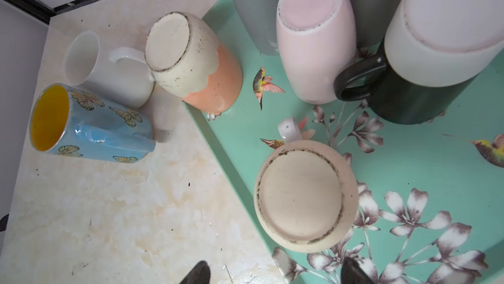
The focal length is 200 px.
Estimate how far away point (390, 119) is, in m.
0.216
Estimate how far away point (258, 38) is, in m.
0.254
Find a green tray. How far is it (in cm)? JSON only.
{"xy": [502, 206], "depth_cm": 18.2}
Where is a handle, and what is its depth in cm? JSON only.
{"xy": [132, 142], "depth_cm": 26.2}
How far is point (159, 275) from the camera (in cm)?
30.0
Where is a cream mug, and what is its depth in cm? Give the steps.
Position in the image: (194, 68)
Edge pixels: (164, 88), (220, 41)
Size in pixels = sqrt((220 - 164)^2 + (88 - 41)^2) = 73 px
Actual size: about 8.3 cm
Distance from the camera = focal length * actual size / size in pixels = 200 * 8.3 / 73 = 22.7 cm
